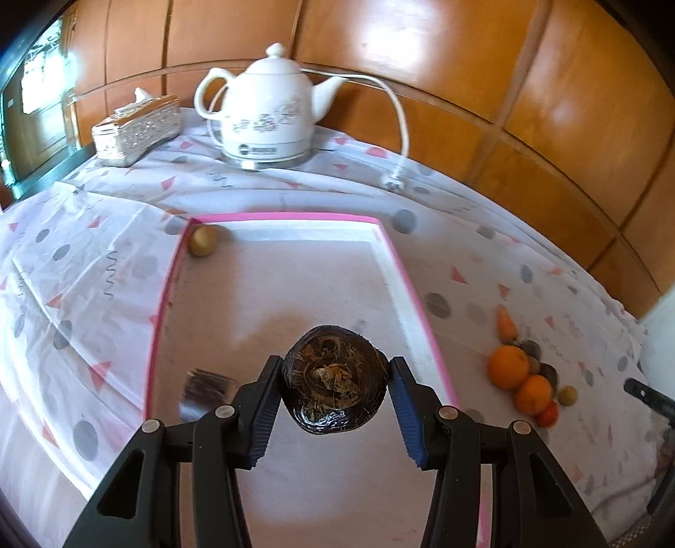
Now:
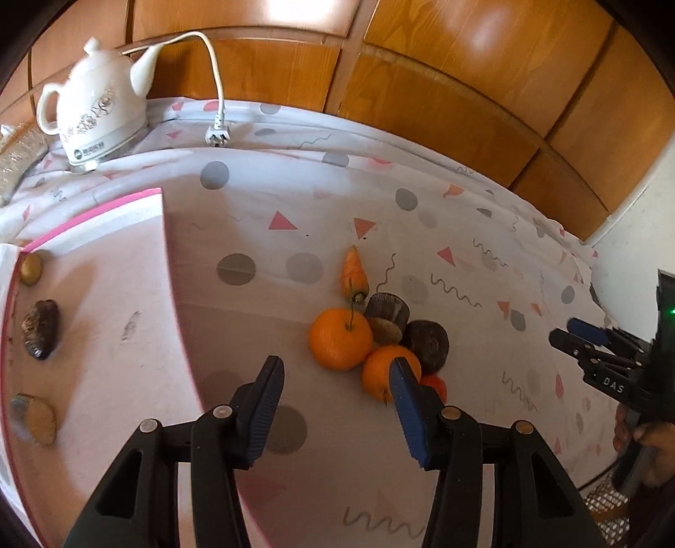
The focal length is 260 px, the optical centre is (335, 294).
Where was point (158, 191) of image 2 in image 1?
[375, 221]
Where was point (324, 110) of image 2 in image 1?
[464, 181]
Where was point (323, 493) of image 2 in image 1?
[489, 478]
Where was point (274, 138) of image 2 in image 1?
[431, 199]
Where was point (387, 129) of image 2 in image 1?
[508, 208]
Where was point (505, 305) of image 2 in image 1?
[582, 365]
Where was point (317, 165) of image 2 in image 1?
[474, 234]
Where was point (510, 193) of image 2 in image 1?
[588, 275]
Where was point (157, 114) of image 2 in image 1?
[318, 140]
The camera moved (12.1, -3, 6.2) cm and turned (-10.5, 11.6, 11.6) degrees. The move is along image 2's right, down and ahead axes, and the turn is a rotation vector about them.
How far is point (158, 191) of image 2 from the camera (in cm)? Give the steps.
Same point in image 1: (375, 221)
Lens distortion: too large to triangulate
Estimated depth ~ 17.0 cm
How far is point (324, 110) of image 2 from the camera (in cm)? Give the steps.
Same point in image 1: (464, 181)
Lens distortion: too large to triangulate
Estimated depth ~ 33.7 cm
